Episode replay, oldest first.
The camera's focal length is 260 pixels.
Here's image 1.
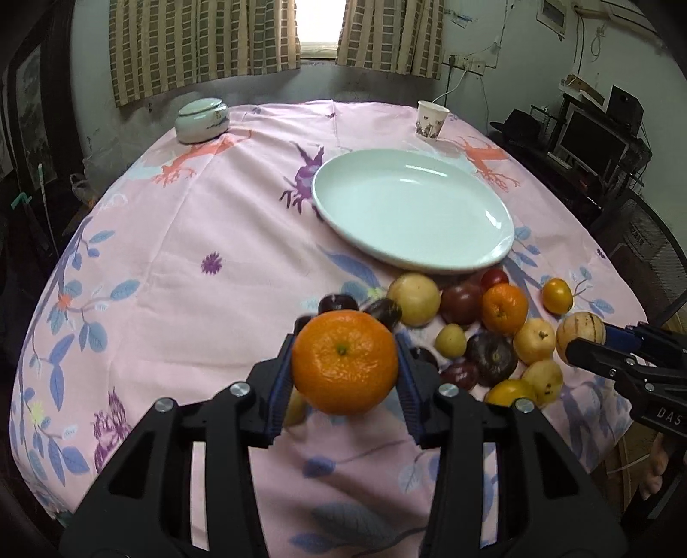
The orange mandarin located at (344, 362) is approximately 40 millimetres in width.
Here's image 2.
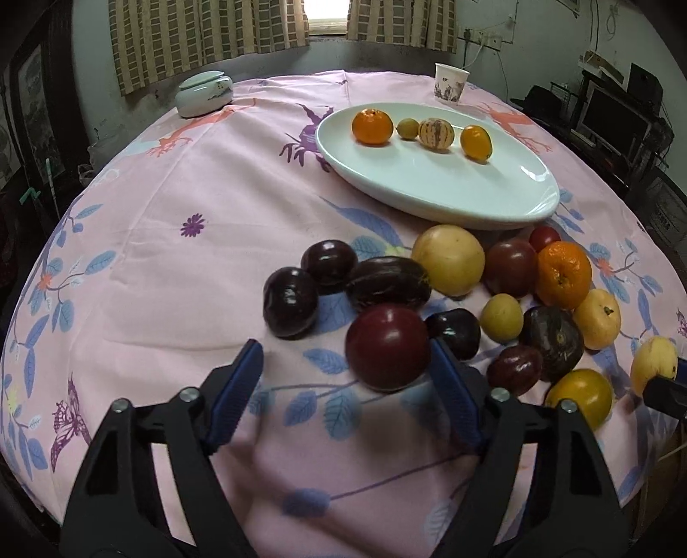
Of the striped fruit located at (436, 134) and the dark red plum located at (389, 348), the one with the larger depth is the striped fruit.
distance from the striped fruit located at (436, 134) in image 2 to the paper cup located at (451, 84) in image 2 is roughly 288 millimetres
